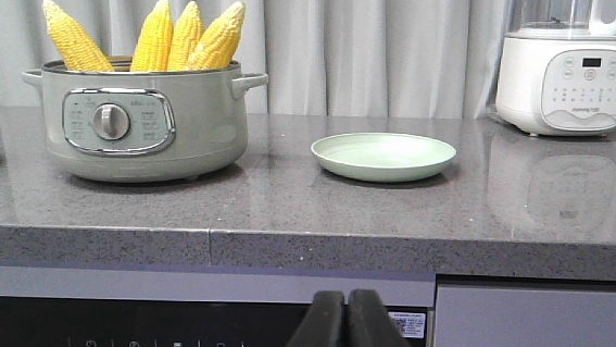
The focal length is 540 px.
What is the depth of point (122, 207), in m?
0.581
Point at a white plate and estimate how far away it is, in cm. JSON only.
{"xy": [367, 157], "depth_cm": 77.2}
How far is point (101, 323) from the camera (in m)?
0.578
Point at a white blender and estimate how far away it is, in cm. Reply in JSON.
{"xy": [566, 65], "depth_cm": 87.4}
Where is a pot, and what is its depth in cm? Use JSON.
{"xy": [120, 125], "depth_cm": 58.5}
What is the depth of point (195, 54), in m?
0.673
